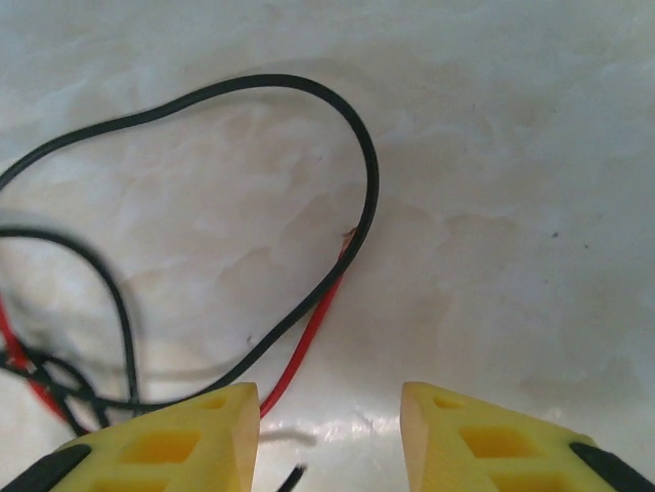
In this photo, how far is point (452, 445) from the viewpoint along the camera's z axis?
0.06 meters

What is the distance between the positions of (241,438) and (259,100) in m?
0.09

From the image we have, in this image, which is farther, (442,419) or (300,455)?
(300,455)

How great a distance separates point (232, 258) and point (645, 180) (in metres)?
0.11

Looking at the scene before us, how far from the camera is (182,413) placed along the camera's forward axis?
0.243ft

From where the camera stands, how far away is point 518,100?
0.347ft

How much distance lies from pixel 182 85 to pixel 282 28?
35 mm

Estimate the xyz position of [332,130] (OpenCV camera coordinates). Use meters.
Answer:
(0.001, -0.034, 0.115)

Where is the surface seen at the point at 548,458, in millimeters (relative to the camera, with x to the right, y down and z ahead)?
(33, 31, 60)

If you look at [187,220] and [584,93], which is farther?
[187,220]

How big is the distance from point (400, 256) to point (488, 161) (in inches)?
1.38

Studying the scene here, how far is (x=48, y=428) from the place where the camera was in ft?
0.46

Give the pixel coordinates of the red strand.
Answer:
(308,343)

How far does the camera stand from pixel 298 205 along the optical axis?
0.389 feet

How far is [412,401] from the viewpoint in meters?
0.08

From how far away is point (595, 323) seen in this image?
0.11m

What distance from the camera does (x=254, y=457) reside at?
0.09m

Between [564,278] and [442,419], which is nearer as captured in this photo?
[442,419]
